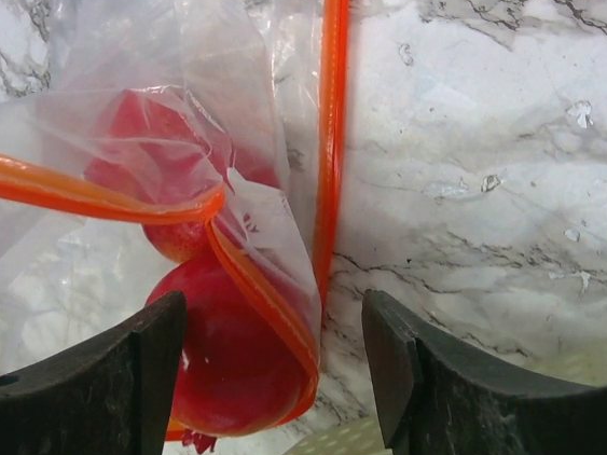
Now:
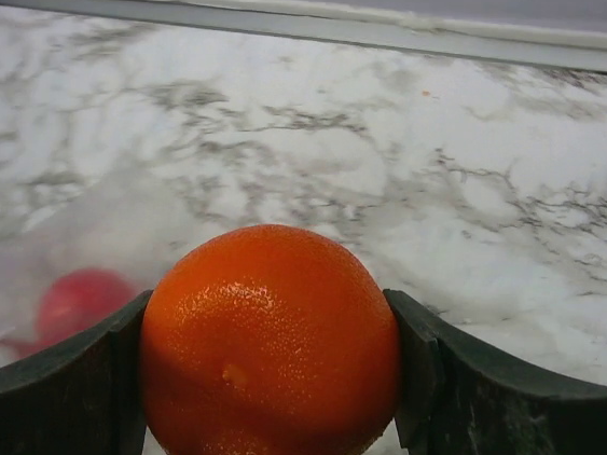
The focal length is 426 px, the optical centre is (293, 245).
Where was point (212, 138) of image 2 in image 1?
out of view
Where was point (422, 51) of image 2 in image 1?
out of view
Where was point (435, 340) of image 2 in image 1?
on the gripper
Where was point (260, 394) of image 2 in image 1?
moved
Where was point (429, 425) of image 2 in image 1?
on the gripper
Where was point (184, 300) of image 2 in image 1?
moved
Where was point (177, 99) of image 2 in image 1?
out of view
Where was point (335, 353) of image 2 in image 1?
moved
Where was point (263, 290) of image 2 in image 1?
moved
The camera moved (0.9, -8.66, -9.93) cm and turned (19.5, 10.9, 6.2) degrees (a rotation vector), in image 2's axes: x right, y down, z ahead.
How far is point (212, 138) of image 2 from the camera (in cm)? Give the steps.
Same point in image 1: out of view, so can't triangulate
Depth by eye ≈ 40.6 cm
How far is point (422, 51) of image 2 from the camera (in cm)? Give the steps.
Same point in image 1: out of view, so can't triangulate
Depth by eye ≈ 35.6 cm
